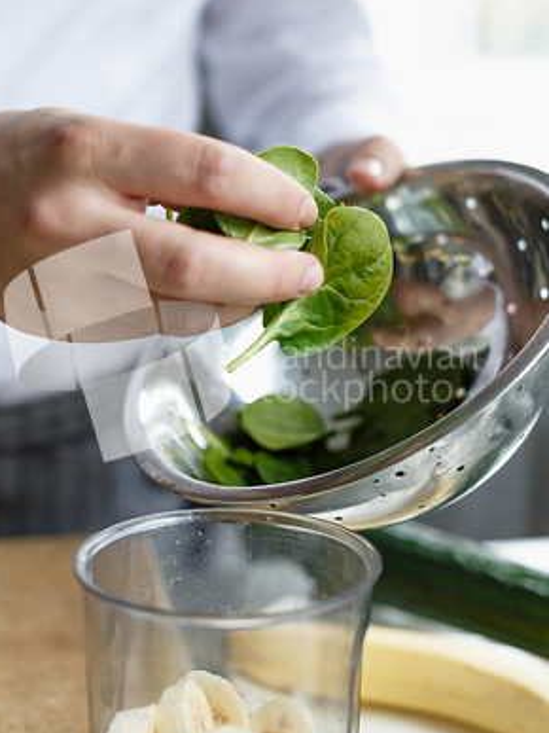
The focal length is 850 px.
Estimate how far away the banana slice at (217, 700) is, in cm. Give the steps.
Edge pixels: (186, 673), (247, 727)
True size ≈ 3.1 cm
Size in pixels = sqrt((247 - 186)^2 + (727 - 673)^2) = 81 px
Depth = focal length * true size / size in pixels = 850 * 3.1 / 81 = 32.5 cm
